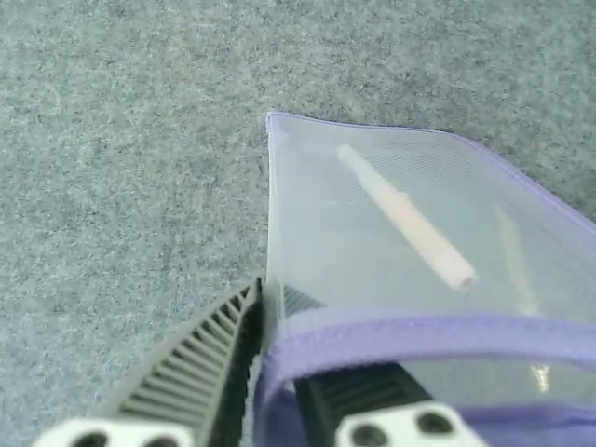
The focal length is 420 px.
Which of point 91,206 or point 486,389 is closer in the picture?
point 486,389

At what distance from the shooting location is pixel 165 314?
260 mm

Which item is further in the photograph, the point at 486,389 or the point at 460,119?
the point at 460,119

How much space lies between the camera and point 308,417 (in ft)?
0.29

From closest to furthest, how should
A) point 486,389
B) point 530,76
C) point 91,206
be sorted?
point 486,389 < point 91,206 < point 530,76

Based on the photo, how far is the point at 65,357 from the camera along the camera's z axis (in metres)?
0.25

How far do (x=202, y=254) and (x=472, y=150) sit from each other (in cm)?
18.8

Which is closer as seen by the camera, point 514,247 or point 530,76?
point 514,247

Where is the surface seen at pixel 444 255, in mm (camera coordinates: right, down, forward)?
(88, 19, 249)

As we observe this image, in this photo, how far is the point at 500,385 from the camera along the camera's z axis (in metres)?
0.24

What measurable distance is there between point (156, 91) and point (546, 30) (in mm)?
273

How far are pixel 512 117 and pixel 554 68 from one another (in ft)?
0.16

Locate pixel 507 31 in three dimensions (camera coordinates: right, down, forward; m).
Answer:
(0.147, -0.134, 0.295)

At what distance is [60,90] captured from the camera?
0.907 ft

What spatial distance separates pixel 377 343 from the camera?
0.09m

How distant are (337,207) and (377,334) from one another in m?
0.17

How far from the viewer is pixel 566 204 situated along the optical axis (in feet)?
0.90

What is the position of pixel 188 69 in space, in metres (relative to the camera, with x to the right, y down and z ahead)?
(-0.072, -0.103, 0.281)

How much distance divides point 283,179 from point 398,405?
0.638 ft

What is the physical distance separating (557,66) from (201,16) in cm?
24.8

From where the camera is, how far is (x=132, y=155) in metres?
0.27

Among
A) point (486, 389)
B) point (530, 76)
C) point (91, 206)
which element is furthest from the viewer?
point (530, 76)

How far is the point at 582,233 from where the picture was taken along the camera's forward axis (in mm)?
262
